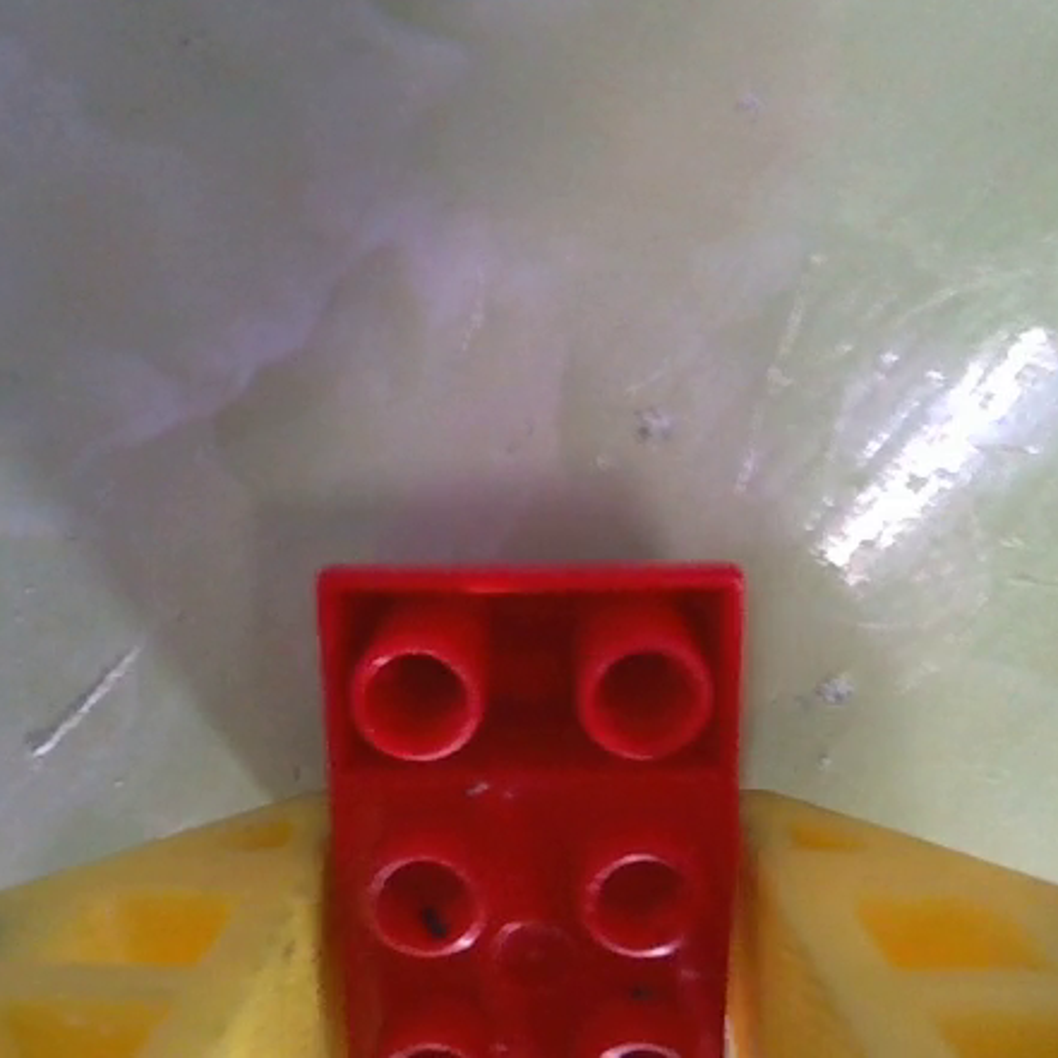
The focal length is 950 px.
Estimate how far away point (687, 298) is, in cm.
8.3
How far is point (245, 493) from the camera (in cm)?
8.7
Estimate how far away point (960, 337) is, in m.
0.083
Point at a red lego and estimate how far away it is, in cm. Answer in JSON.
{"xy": [536, 723], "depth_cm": 7.6}
